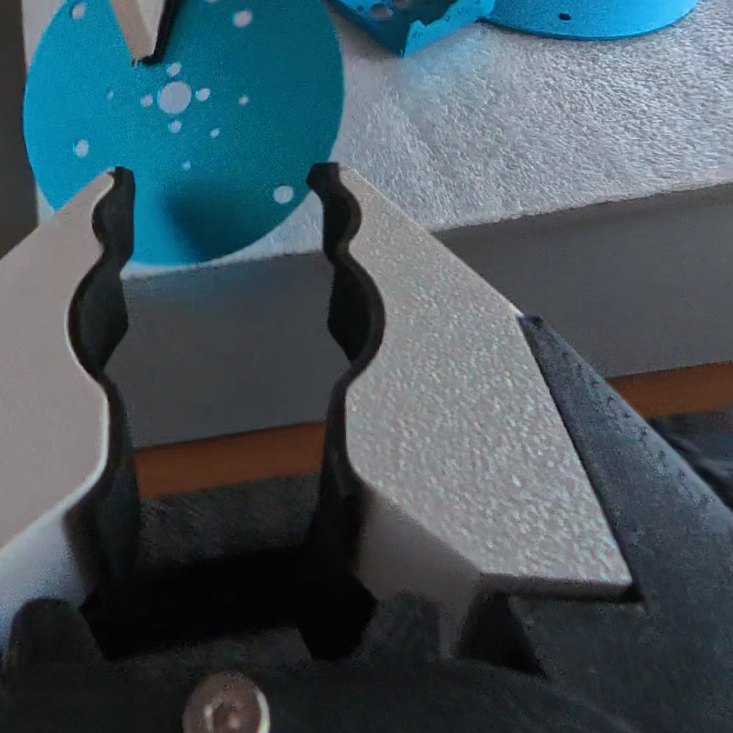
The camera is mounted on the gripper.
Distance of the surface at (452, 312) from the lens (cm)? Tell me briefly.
From the lens, the surface at (452, 312) is about 9.8 cm away.
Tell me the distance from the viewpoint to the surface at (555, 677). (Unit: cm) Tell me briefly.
In camera coordinates, the surface at (555, 677) has a depth of 6.5 cm.
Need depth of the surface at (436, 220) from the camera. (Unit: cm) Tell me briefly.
The z-distance from the camera to the surface at (436, 220) is 18.6 cm.
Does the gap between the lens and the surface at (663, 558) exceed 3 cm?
yes
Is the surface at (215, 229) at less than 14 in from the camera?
yes
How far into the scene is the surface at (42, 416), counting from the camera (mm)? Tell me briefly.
The camera sees the surface at (42, 416) at a depth of 76 mm.
